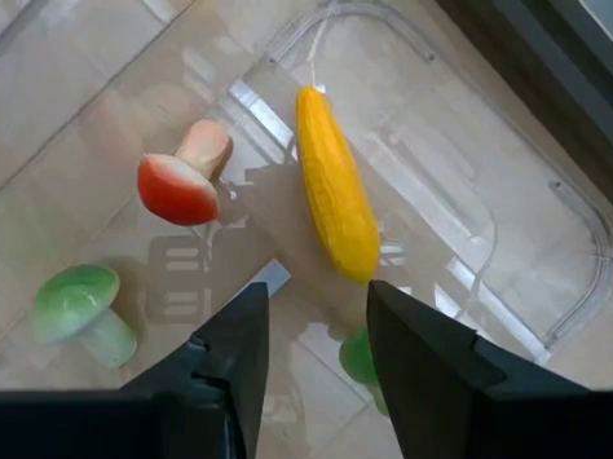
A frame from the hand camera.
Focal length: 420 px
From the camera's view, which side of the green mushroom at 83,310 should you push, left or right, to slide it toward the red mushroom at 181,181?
left
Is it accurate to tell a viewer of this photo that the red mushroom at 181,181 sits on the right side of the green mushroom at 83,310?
yes
